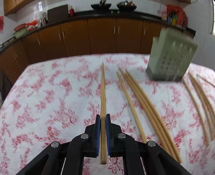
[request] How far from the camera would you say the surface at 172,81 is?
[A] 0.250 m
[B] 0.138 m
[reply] [A]
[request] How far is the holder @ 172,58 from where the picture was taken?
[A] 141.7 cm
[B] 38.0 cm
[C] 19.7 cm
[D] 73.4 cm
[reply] [C]
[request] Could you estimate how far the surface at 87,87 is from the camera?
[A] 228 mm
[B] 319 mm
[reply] [A]
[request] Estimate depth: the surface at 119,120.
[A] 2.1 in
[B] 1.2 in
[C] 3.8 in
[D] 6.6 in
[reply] [D]
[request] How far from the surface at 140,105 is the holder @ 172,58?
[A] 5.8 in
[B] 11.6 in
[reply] [A]
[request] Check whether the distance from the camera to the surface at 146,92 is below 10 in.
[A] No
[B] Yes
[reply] [B]
